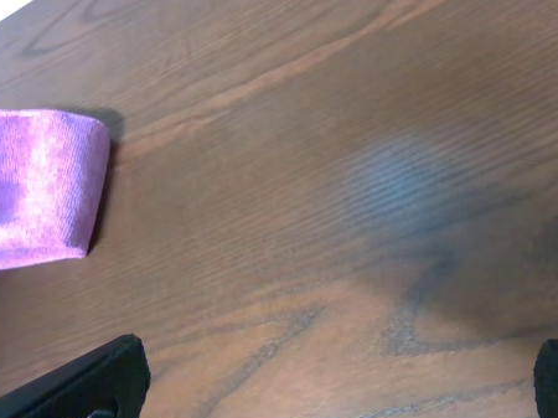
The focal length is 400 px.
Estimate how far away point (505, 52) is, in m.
0.260
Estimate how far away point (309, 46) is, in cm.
32.1
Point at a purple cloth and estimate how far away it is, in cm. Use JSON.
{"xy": [24, 155], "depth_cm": 33.2}
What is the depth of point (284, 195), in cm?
27.8
